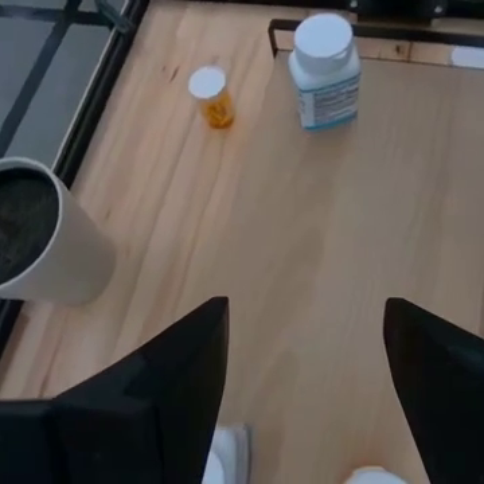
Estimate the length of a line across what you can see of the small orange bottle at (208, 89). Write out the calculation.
True span ≈ 7.3 cm
Edges: (203, 68), (218, 128)
Span in the image = sqrt((218 - 203)^2 + (128 - 68)^2) = 62 px
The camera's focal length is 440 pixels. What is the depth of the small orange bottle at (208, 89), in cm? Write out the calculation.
Depth = focal length * true span / span in the image = 440 * 7.3 / 62 = 51.8 cm
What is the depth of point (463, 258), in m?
0.313
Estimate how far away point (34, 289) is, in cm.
40.0
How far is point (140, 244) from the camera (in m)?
0.517
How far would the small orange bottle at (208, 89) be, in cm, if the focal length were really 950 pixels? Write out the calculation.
Depth = focal length * true span / span in the image = 950 * 7.3 / 62 = 111.9 cm
